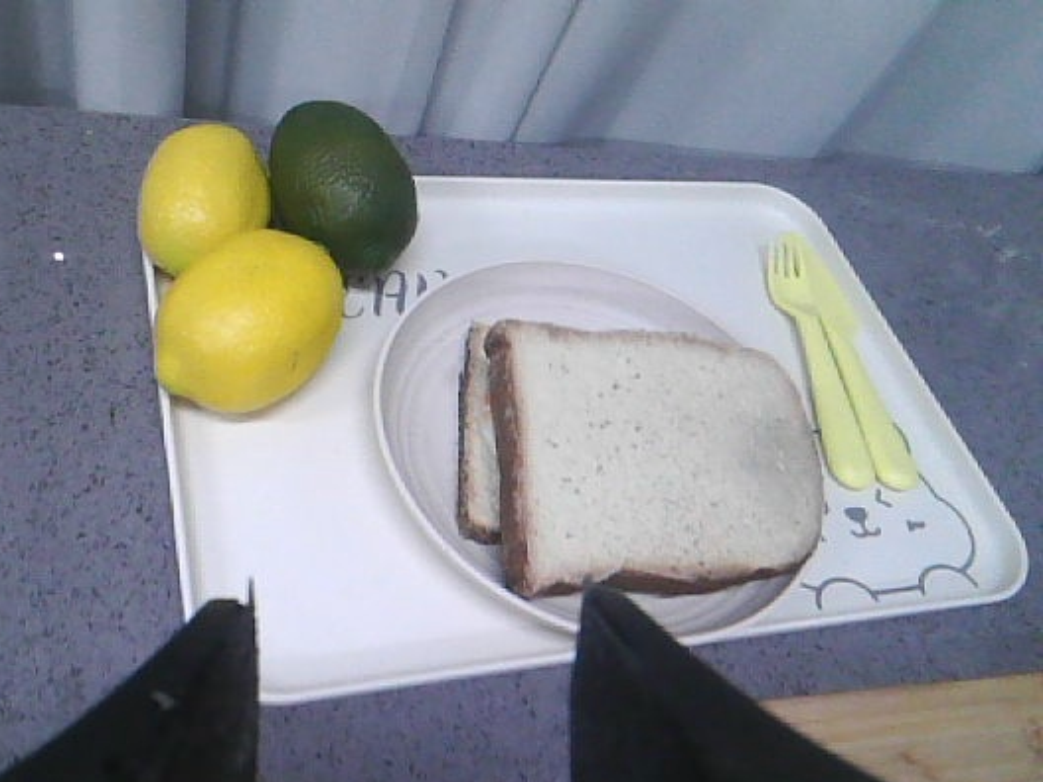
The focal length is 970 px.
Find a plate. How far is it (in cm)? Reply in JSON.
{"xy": [571, 295], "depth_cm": 48.7}
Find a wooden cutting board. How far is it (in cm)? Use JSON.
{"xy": [957, 745], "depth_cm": 37.4}
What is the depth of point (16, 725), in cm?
31.6
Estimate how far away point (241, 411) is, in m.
0.385
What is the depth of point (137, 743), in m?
0.081
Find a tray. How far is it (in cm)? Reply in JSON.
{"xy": [289, 512], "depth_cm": 38.2}
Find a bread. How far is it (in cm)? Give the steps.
Position in the image: (658, 459)
Edge pixels: (651, 331), (660, 592)
Span in pixels = sqrt((660 - 651)**2 + (592 - 331)**2) = 261 px
Actual span ~ 10.6 cm
Depth = focal length * actual span / span in pixels = 970 * 10.6 / 261 = 39.4 cm
